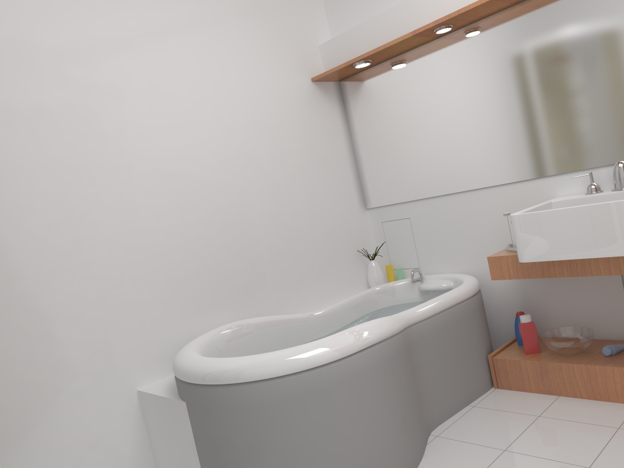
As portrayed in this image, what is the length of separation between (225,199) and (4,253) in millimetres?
1116

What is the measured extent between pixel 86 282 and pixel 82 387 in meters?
0.45

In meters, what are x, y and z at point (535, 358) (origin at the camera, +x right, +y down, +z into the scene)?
(1.12, 0.62, 2.71)

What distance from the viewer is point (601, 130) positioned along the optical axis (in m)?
2.57

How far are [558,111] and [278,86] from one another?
1.58 meters

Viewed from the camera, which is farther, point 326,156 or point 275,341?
point 326,156

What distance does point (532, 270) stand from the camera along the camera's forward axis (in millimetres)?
2584

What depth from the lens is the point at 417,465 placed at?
88.6 inches

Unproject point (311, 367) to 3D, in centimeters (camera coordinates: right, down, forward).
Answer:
(0, 48, 196)

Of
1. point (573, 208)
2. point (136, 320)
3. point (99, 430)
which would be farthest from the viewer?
point (136, 320)

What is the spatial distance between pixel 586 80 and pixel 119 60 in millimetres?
2244

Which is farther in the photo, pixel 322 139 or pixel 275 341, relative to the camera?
pixel 322 139

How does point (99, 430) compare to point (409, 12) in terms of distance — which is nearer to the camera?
point (99, 430)

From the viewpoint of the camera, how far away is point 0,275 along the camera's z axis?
2184mm

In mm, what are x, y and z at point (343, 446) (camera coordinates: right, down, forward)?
(118, 784, 1994)

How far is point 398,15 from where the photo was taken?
122 inches

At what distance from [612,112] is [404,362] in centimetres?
152

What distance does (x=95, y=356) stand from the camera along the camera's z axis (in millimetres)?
2403

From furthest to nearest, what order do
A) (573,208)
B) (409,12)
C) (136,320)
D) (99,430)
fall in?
1. (409,12)
2. (136,320)
3. (99,430)
4. (573,208)

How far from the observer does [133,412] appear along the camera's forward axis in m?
2.49

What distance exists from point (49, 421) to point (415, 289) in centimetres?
211

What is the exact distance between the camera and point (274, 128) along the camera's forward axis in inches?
128

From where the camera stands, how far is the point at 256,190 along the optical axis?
3099 mm
